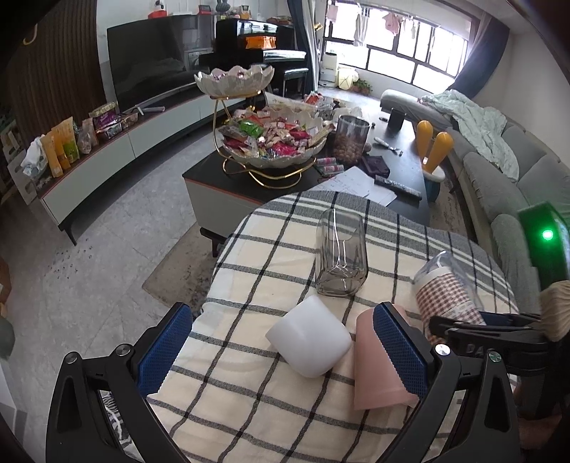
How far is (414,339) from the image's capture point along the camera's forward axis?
0.071 metres

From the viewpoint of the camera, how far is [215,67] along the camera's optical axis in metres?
1.624

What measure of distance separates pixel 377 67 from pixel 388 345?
186.72 inches

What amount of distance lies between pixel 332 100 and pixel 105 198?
1.496m

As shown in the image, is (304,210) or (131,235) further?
(131,235)

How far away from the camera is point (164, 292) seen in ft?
2.482

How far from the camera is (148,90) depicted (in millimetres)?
1109

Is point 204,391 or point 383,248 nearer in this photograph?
point 204,391

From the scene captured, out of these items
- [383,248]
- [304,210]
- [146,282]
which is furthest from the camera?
[146,282]

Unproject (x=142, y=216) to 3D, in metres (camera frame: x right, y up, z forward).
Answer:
(-0.764, 0.141, 1.017)

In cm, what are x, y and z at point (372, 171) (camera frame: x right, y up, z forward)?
(27.5, 21.7, 60.4)

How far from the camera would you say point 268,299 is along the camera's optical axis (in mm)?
260

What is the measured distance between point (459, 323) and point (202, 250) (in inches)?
35.68

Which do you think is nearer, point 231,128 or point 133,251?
point 231,128

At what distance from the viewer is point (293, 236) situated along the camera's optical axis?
32.3 cm

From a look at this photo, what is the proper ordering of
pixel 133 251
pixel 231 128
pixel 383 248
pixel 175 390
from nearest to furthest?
1. pixel 175 390
2. pixel 383 248
3. pixel 231 128
4. pixel 133 251

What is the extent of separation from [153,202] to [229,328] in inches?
45.08

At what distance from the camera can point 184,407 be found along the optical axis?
168 mm

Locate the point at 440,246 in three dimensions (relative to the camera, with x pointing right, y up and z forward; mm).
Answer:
(288, -9, 323)

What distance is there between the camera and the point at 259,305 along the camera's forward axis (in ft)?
0.834

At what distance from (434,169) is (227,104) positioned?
173.7 centimetres

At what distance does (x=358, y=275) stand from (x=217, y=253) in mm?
722

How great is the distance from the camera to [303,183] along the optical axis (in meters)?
0.552
